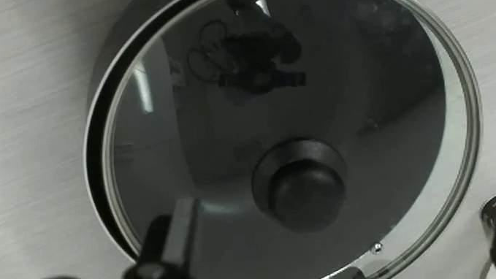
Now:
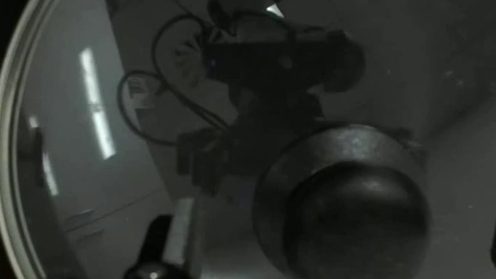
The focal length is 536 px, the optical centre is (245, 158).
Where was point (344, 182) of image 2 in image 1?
[305, 172]
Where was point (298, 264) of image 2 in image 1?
[276, 208]
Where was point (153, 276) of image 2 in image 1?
on the gripper
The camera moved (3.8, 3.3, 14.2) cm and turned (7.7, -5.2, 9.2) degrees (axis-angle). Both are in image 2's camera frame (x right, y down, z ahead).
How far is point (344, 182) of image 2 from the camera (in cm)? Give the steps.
In image 1: (305, 172)
Lens distortion: small
With the camera's turn undone = (305, 172) rotated by (-7.7, 5.2, -9.2) degrees = (363, 231)
Shift in y = 231 − 182 = 49 px
Pixels from centre = 231 − 158 = 73 px
Depth = (focal length × move down − pixels from centre × move ahead) / shift = (536 × 3.3 − 73 × 14.2) / 49 = (1768.8 − 1036.6) / 49 = 732.2 / 49 = 14.9 cm
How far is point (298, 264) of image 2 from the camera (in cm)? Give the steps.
In image 1: (276, 208)
Lens distortion: small
With the camera's turn undone = (276, 208) rotated by (-7.7, 5.2, -9.2) degrees = (340, 273)
Shift in x = 340 − 298 = 42 px
Pixels from centre = 340 − 245 = 95 px
Depth = (focal length × move right − pixels from centre × move ahead) / shift = (536 × 3.8 − 95 × 14.2) / 42 = (2036.8 − 1349) / 42 = 687.8 / 42 = 16.4 cm
